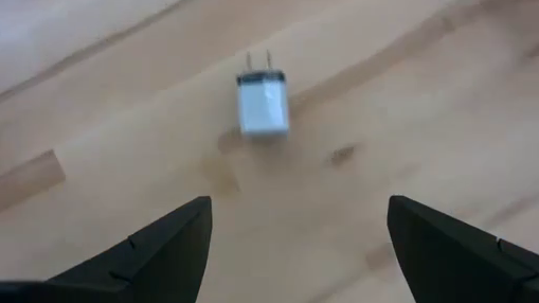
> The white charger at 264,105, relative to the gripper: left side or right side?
Left
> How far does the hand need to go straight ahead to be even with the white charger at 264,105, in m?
0.089 meters
